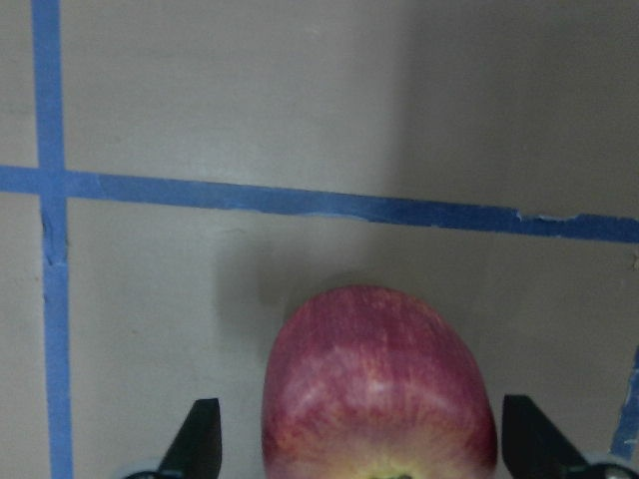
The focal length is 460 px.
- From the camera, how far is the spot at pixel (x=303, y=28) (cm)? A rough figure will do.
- 16 cm
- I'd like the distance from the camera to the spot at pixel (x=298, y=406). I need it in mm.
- 132 mm
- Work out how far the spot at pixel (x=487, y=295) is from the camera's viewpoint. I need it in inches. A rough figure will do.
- 7 in
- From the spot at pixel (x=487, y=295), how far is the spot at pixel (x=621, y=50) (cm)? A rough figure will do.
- 10 cm
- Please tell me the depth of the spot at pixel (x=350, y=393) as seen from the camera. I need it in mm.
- 126 mm
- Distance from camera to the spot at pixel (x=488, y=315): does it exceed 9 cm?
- yes
